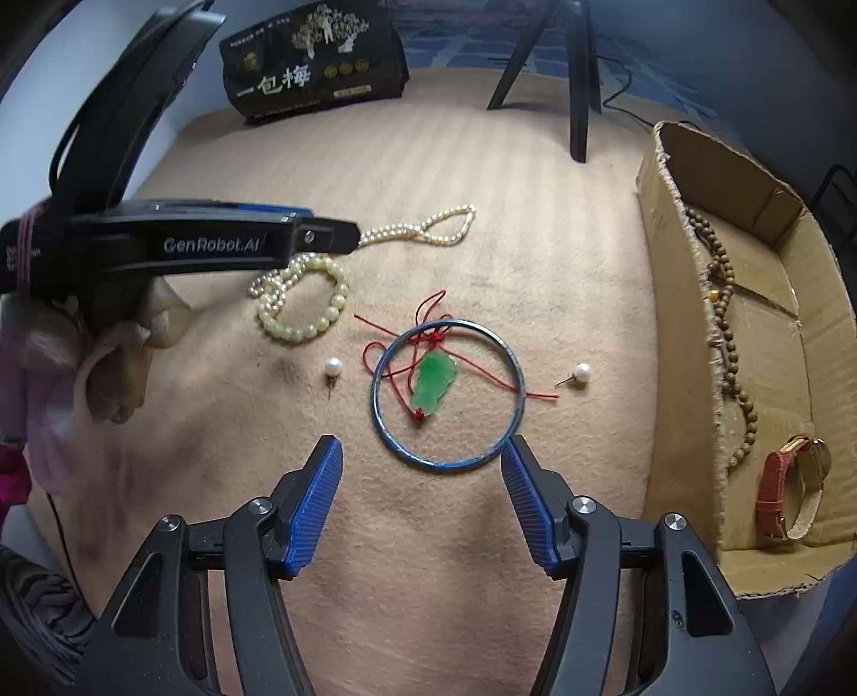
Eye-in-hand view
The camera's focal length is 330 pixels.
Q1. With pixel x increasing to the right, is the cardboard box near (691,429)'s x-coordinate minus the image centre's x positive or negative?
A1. positive

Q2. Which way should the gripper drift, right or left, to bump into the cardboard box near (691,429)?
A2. right

